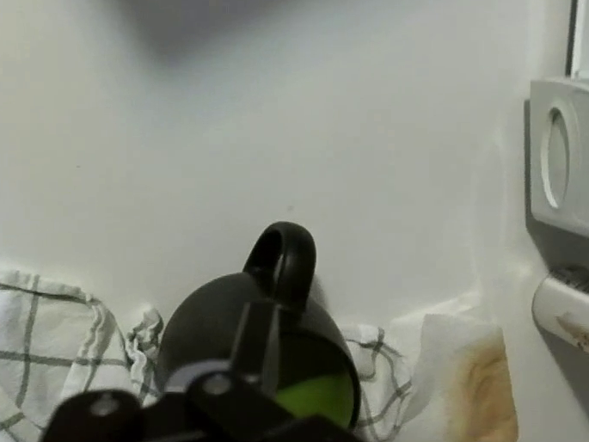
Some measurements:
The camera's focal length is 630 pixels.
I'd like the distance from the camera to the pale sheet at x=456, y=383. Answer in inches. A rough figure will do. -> approximately 18 inches
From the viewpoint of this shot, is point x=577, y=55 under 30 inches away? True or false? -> true
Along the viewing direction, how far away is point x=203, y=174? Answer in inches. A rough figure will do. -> approximately 15 inches
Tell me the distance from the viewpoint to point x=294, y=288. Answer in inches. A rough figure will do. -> approximately 13 inches
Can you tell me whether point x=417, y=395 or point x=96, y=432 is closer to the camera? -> point x=96, y=432
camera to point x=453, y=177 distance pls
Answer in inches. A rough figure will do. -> approximately 17 inches
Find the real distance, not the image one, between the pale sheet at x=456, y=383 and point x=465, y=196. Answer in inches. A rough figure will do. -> approximately 5 inches
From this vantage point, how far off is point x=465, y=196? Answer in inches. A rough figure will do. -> approximately 17 inches
